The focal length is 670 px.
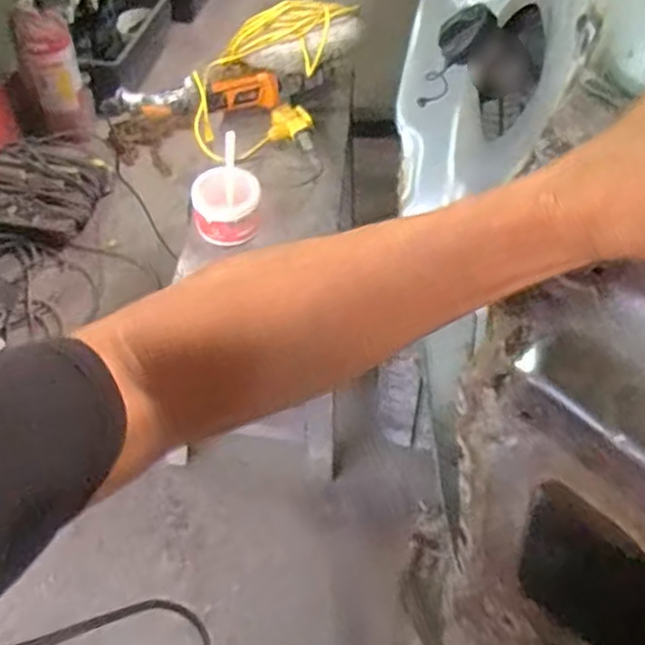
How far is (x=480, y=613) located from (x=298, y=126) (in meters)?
0.830

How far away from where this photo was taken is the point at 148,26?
2.220m

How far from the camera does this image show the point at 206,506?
1431 mm

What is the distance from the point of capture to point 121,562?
4.515ft

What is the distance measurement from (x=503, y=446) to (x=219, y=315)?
290mm

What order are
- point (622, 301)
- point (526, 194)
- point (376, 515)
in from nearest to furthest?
point (526, 194)
point (622, 301)
point (376, 515)

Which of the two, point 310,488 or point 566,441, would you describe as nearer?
point 566,441

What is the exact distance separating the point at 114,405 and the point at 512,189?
7.92 inches

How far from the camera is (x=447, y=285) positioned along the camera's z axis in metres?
0.284

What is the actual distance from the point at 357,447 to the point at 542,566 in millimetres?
817

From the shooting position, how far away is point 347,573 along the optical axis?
1.345m

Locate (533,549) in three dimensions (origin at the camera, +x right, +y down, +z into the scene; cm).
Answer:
(20.4, 21.4, 68.4)

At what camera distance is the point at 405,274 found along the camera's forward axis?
0.286 meters

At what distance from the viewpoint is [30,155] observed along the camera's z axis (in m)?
1.707

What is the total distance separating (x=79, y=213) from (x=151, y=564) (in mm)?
864

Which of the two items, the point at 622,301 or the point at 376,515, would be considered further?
the point at 376,515

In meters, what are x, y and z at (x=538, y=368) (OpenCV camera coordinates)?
(0.149, 0.029, 0.467)

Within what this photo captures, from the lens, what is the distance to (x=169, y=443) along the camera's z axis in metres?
0.353

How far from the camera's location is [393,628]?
128.9 centimetres

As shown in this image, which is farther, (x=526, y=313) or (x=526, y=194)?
(x=526, y=313)

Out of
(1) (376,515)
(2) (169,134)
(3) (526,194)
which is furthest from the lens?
(2) (169,134)

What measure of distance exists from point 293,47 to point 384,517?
36.23 inches

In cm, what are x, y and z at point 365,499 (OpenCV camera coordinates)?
(9.0, 35.1, 142.7)
